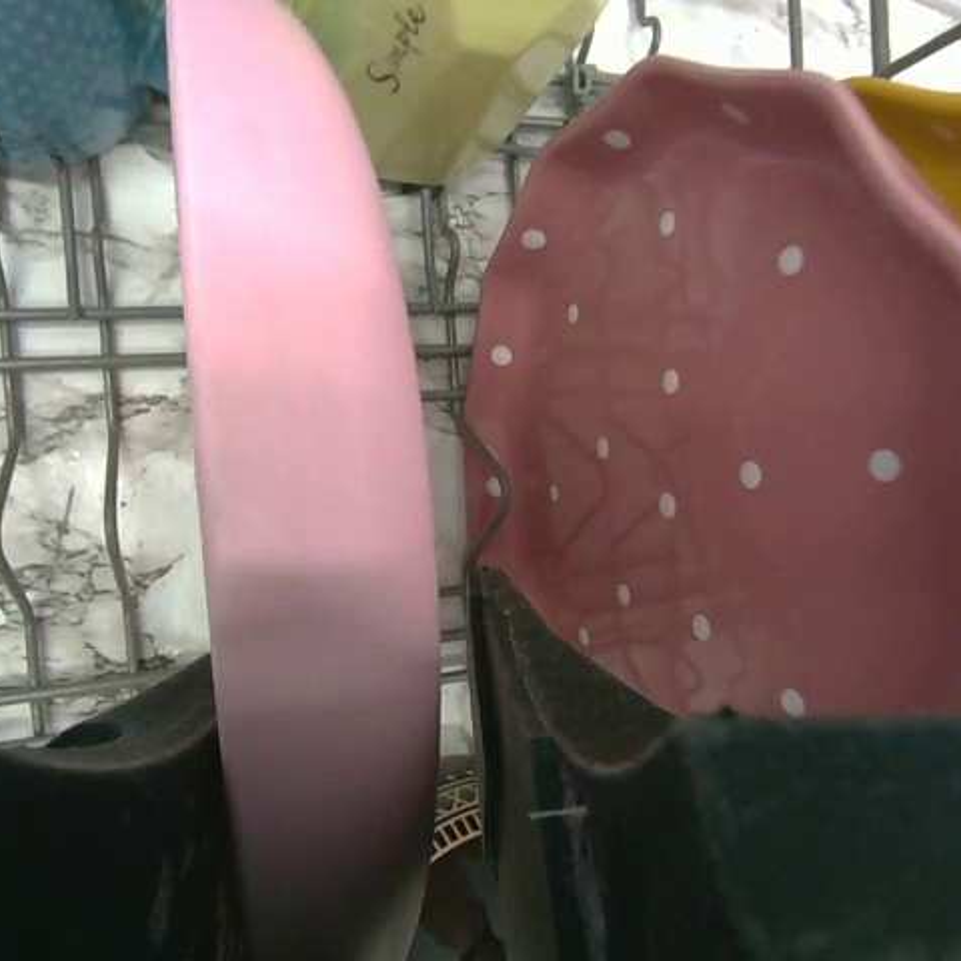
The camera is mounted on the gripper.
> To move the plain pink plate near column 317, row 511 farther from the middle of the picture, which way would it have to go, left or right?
left
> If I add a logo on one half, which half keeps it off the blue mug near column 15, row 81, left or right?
right
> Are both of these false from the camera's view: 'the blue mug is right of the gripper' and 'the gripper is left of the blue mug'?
yes
